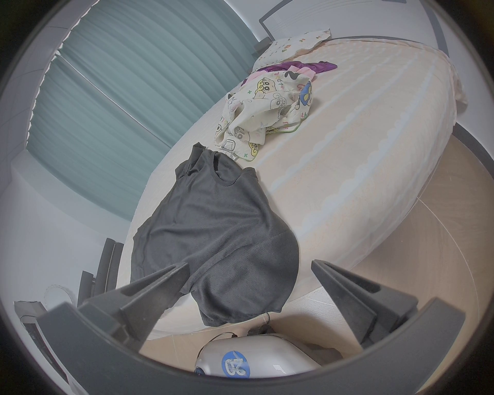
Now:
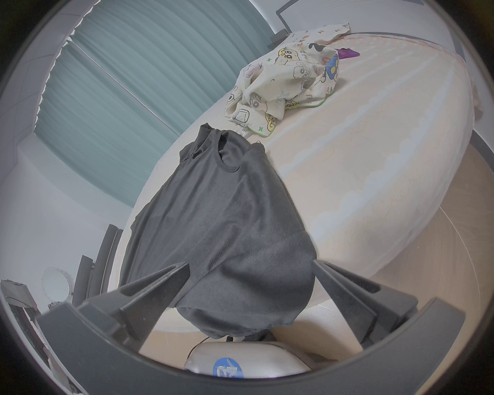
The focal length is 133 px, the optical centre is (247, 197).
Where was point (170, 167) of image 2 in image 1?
[166, 182]
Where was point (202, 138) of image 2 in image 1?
[195, 157]
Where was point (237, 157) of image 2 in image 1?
[227, 181]
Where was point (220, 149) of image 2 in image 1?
[215, 169]
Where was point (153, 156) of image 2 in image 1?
[146, 168]
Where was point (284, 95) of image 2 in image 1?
[264, 125]
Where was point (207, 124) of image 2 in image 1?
[198, 143]
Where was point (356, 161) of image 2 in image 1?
[317, 187]
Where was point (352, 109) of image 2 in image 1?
[321, 136]
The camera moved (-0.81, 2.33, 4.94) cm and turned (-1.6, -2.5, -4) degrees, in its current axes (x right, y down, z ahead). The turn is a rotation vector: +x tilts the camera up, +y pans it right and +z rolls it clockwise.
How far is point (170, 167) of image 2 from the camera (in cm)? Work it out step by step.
Same point in image 1: (166, 182)
Lens distortion: too large to triangulate
Depth ~ 57.8 cm
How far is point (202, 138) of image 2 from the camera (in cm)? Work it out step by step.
Same point in image 1: (195, 157)
Lens distortion: too large to triangulate
Depth ~ 37.2 cm
